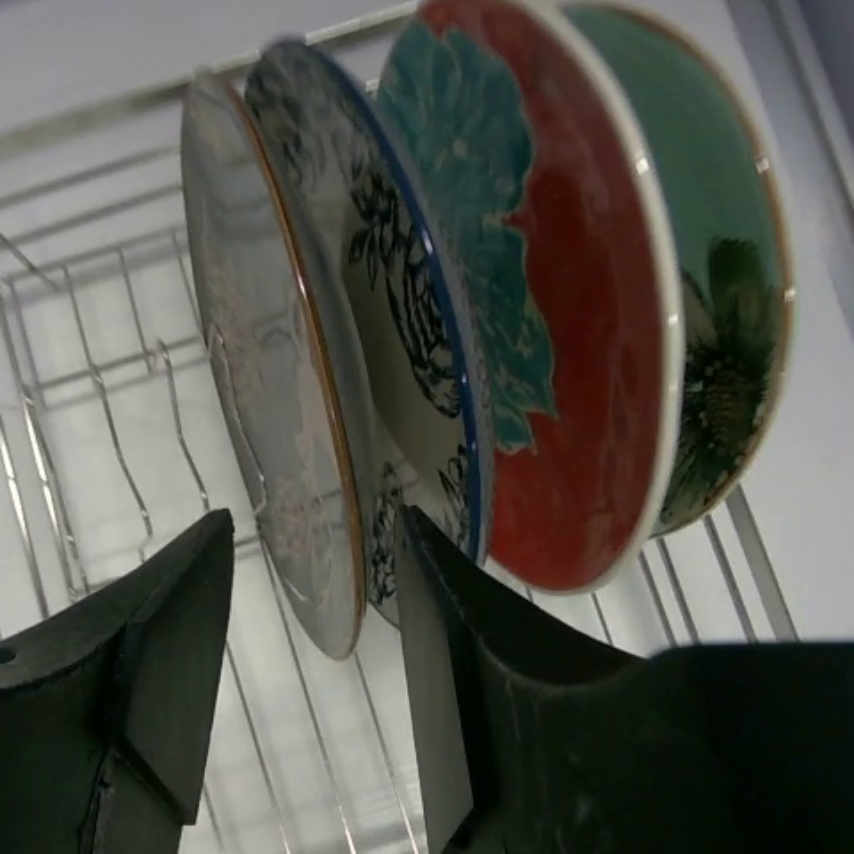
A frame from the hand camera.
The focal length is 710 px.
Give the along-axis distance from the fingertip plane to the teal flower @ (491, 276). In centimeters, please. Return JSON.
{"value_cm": 14}
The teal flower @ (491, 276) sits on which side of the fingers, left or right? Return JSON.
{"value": "right"}
